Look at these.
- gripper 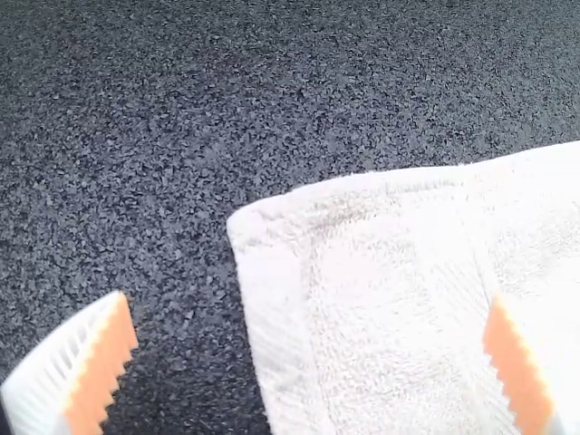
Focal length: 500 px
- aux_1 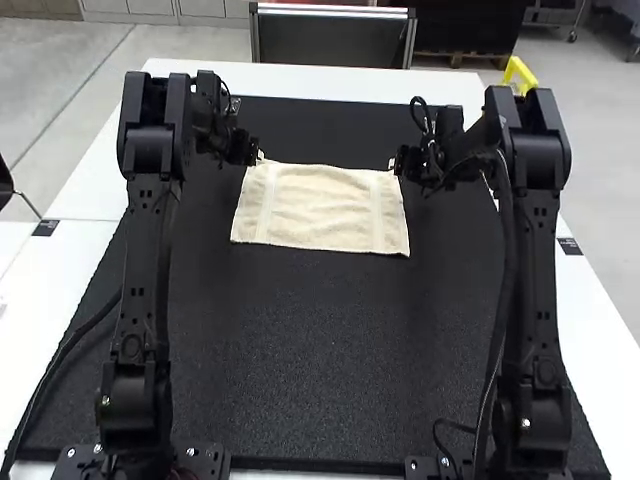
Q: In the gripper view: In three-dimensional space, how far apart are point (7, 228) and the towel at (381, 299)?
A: About 5.0 inches.
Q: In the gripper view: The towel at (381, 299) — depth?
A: Roughly 6.0 inches.
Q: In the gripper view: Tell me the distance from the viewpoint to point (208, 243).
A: The camera is 5.9 inches from point (208, 243).
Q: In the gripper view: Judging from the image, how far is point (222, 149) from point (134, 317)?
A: Straight line: 2.5 inches.
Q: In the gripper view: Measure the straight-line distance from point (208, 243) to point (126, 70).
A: Close to 3.0 inches.
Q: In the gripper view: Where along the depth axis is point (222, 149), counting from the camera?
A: Close to 6.4 inches.
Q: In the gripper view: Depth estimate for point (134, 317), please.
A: The depth is 5.4 inches.
